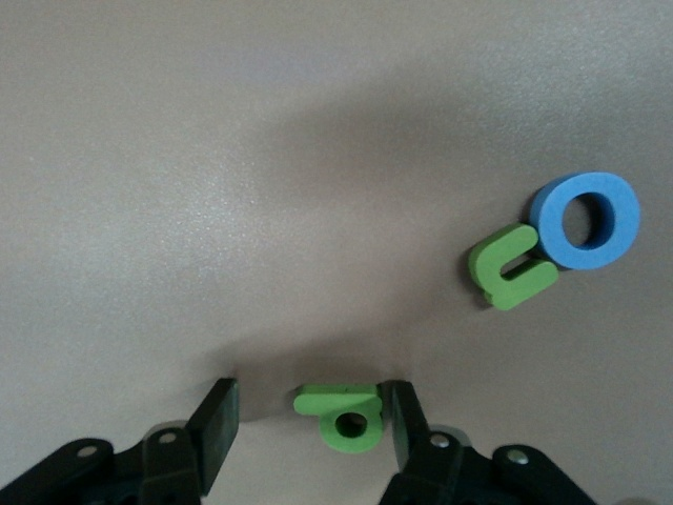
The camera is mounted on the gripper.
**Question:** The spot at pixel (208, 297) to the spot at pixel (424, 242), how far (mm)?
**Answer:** 80 millimetres

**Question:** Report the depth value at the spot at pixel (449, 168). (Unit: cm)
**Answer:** 13.8 centimetres

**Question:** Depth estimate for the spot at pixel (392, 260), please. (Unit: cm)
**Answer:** 14.4 centimetres

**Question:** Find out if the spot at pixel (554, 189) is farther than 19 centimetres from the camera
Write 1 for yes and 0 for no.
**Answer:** 0

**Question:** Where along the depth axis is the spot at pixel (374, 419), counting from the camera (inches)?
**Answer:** 5.9 inches

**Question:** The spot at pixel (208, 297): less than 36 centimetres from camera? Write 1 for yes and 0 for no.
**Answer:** 1

